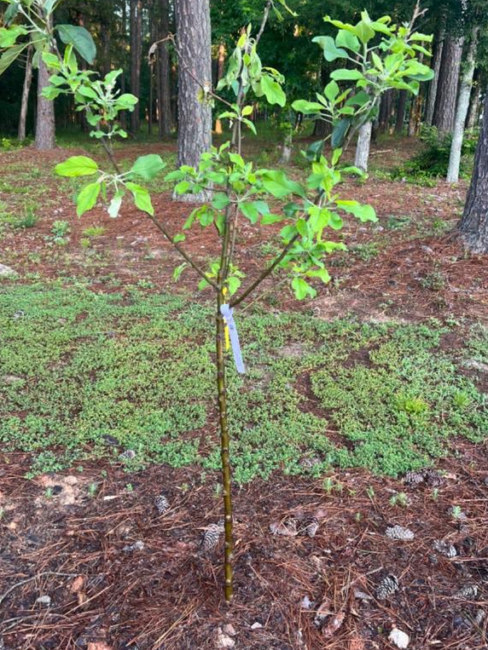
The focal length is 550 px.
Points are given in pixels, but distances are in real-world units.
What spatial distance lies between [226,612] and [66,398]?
1.60 meters

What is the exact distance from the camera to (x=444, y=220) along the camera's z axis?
5.72 meters

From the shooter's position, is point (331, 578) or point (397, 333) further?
point (397, 333)

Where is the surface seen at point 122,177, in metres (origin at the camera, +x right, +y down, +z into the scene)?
(-0.30, -0.36, 1.31)

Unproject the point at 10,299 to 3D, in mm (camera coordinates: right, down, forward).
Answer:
(-1856, -208, 4377)

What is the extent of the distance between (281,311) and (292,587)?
245 cm

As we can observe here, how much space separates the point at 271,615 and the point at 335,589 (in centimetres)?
25

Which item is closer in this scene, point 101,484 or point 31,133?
point 101,484

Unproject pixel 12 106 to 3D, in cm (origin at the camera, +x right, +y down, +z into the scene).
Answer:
(-1106, -1049, 2572)

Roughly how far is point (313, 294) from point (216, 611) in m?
1.09

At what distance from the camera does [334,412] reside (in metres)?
2.92

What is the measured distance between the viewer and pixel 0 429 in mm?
2765

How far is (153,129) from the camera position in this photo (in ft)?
91.3

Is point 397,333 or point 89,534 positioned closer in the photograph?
point 89,534

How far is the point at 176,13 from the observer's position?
6863 millimetres

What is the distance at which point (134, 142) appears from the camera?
1717 centimetres

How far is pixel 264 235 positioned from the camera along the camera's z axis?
6.05 meters

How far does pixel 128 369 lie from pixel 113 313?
941 millimetres

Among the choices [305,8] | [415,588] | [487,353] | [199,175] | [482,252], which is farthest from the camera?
[305,8]

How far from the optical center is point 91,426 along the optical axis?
2798 millimetres

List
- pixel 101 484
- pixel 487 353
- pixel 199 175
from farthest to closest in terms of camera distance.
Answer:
pixel 487 353 → pixel 101 484 → pixel 199 175

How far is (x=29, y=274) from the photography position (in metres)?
5.04

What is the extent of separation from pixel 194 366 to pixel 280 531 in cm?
140
